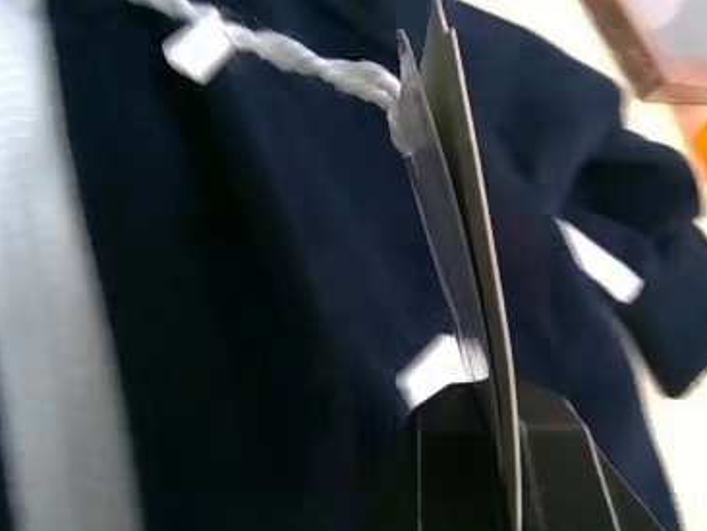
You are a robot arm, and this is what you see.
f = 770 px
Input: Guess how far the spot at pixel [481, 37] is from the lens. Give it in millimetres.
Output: 250 millimetres
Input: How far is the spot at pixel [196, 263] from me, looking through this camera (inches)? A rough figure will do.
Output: 5 inches
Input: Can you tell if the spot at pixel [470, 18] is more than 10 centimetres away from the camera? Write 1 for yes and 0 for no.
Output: 1
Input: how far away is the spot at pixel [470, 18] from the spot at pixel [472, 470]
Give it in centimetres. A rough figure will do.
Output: 21 centimetres
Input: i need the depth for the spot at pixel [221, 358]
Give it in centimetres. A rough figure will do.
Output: 13 centimetres
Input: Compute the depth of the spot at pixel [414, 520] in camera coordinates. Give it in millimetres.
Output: 63 millimetres
